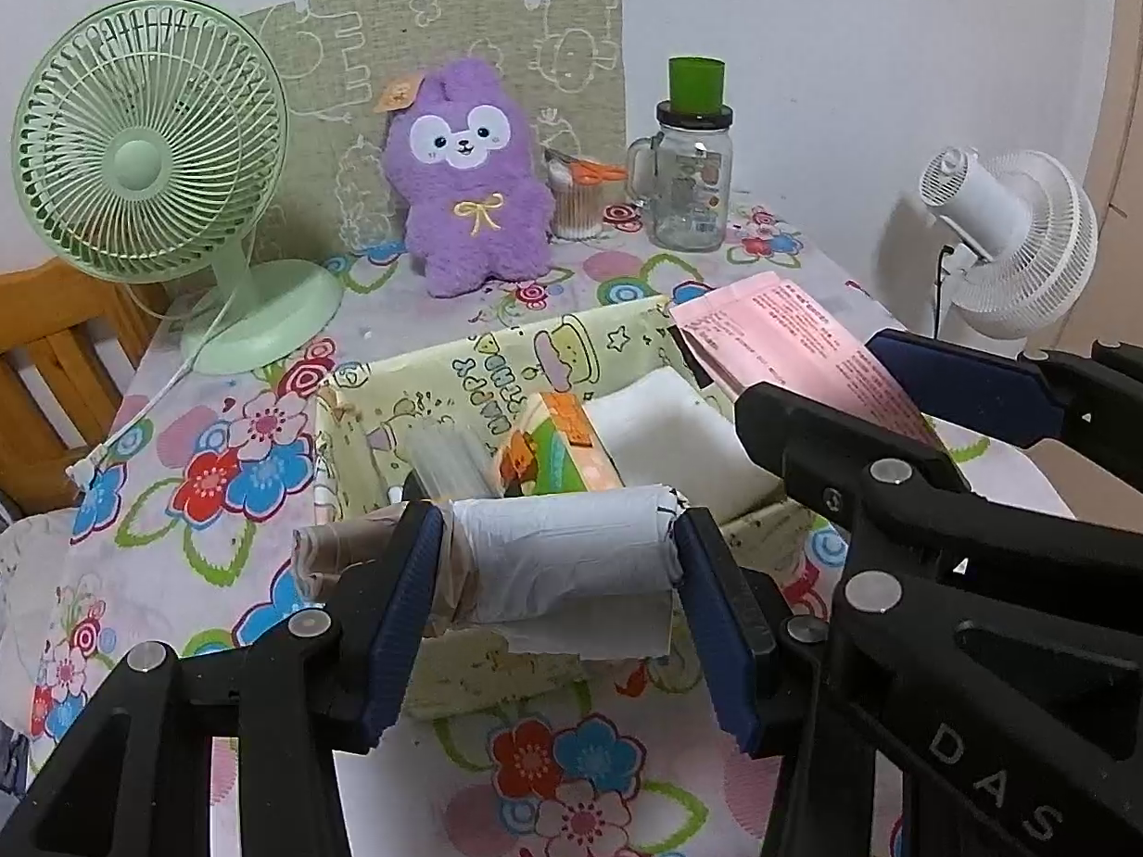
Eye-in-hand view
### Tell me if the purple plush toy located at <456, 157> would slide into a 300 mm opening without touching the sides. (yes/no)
yes

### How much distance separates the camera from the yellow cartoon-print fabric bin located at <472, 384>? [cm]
It's roughly 29.9 cm from the lens.

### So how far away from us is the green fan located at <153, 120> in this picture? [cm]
I'd estimate 27.3 cm.

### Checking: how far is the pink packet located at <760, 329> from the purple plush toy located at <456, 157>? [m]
~0.402 m

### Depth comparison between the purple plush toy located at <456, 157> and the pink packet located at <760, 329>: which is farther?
I think the purple plush toy.

